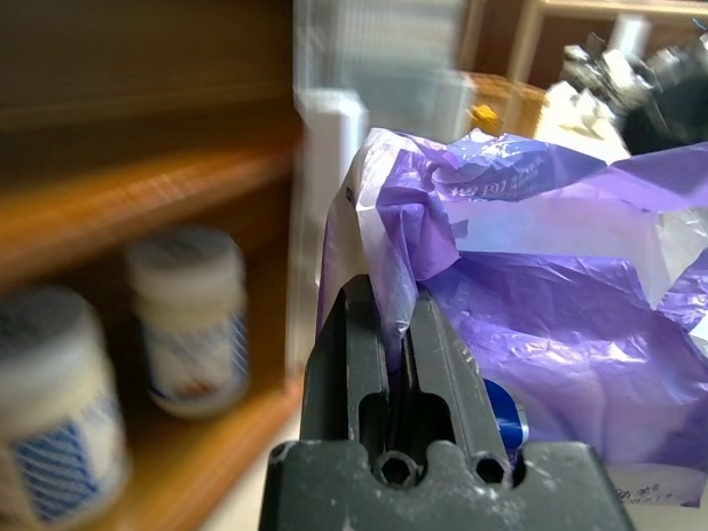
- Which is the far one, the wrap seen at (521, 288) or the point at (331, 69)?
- The point at (331, 69).
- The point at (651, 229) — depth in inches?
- 4.9 inches.
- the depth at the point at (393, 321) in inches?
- 3.1 inches.
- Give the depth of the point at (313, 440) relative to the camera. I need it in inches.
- 2.5 inches.
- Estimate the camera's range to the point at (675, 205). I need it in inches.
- 4.9 inches.
